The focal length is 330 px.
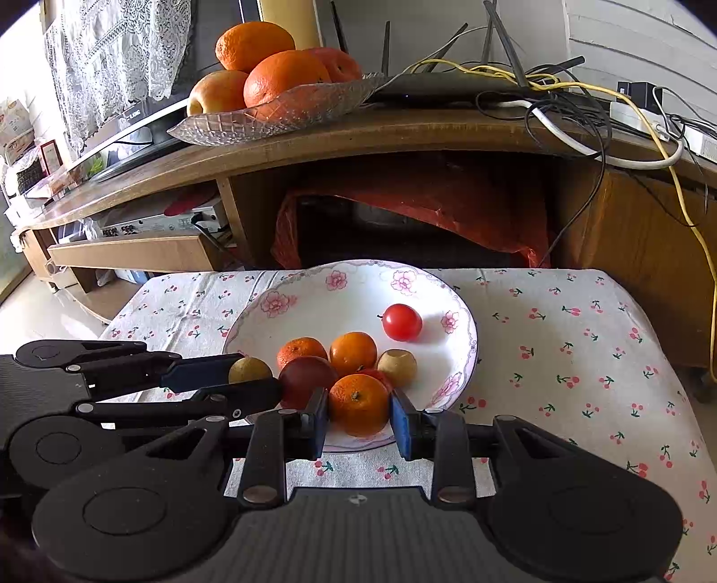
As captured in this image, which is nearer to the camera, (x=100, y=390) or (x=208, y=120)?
(x=100, y=390)

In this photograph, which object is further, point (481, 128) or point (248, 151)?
point (248, 151)

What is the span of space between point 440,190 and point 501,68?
24.2 centimetres

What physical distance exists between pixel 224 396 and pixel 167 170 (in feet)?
1.016

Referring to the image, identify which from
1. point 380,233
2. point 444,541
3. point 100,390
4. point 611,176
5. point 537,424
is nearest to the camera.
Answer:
point 444,541

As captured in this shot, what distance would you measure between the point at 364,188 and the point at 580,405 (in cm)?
31.9

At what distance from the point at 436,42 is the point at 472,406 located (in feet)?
1.979

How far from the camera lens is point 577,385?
7.87 inches

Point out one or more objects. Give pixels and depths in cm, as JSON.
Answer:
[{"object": "small tan fruit", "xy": [397, 367], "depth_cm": 20.9}, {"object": "dark red plum-like fruit", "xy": [307, 379], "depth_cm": 17.6}, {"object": "small orange mandarin", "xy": [359, 404], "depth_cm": 13.1}, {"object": "cherry tomato", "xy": [402, 322], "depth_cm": 23.8}]

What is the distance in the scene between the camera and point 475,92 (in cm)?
29.6

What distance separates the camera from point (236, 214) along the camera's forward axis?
36.3 cm

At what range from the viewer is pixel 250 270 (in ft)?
1.165

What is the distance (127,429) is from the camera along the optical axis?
0.093 meters

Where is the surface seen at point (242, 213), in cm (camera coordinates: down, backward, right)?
(-12.4, -36.9, -14.4)

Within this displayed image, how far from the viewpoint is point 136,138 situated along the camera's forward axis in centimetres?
68.8

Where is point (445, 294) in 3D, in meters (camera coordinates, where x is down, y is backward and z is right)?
(-0.016, -0.249, 0.064)

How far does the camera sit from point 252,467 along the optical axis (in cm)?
6.5

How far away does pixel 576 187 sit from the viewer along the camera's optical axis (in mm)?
312
